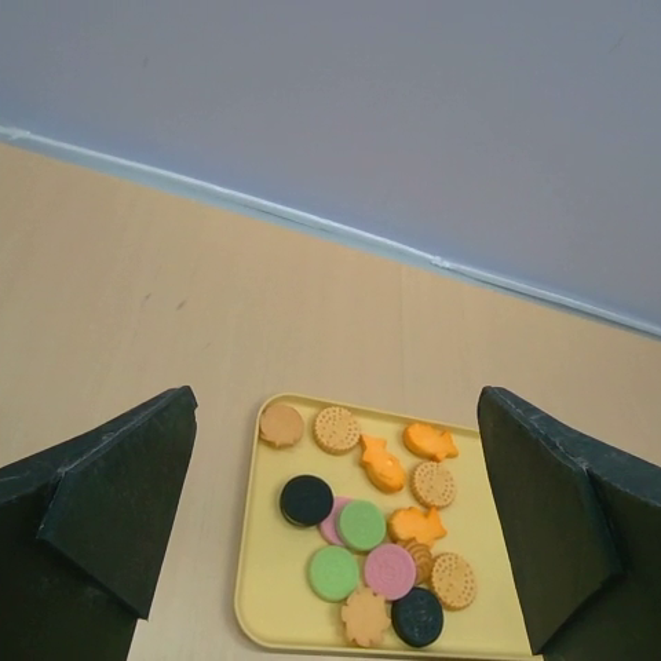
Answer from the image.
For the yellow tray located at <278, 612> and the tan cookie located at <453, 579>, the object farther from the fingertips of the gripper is the tan cookie.
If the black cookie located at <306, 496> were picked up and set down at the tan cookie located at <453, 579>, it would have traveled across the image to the right.
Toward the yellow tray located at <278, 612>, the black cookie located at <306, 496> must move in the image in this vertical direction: down.
